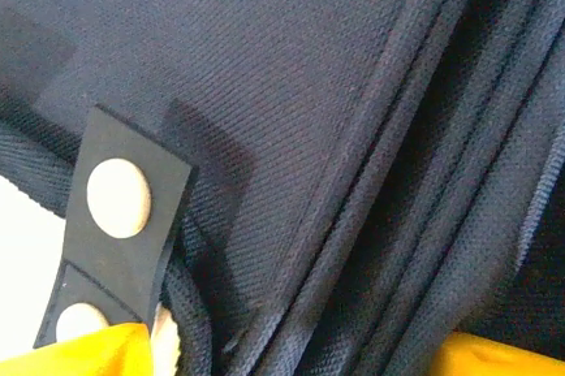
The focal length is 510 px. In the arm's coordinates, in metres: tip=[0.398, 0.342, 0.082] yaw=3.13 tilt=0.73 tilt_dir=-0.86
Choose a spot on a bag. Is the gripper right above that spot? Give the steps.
Bag: pixel (301, 99)
Spot straight below the gripper: (289, 354)
Offset right in the image: about 0.004 m
Offset up in the image: about 0.046 m
Image right, in the arm's axes = (cos(yaw), sin(yaw)) = (cos(3.13), sin(3.13)) = (-1.000, 0.012)
Image up, in the arm's axes = (-sin(yaw), cos(yaw)) = (-0.012, -1.000)
Move = offset right * image right + offset up * image up = 0.004 * (-1.000, 0.012) + 0.046 * (-0.012, -1.000) = (-0.005, -0.046) m
New position = tip + move = (0.398, 0.342) + (-0.005, -0.046) = (0.393, 0.296) m
Distance to move = sqrt((-0.005)^2 + (-0.046)^2) = 0.046 m
Lined up (within 0.02 m)? 0.046 >= 0.02, so no
